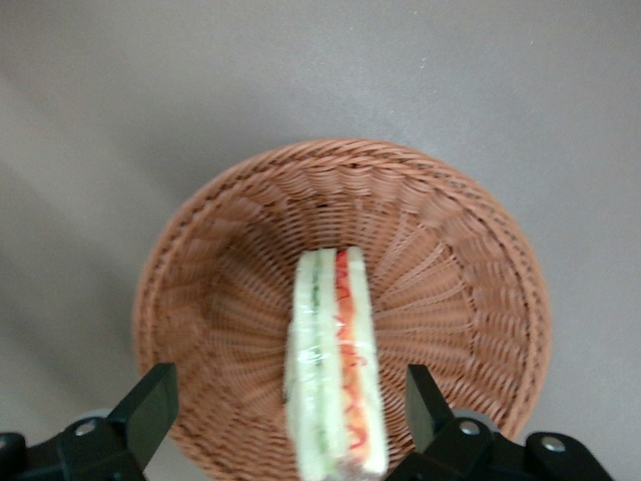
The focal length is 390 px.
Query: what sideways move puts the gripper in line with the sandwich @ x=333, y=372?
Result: Right 1.8 centimetres.
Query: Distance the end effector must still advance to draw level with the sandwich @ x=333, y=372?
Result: 6.5 centimetres.
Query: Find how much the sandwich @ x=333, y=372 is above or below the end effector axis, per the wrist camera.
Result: Down 3.5 centimetres.
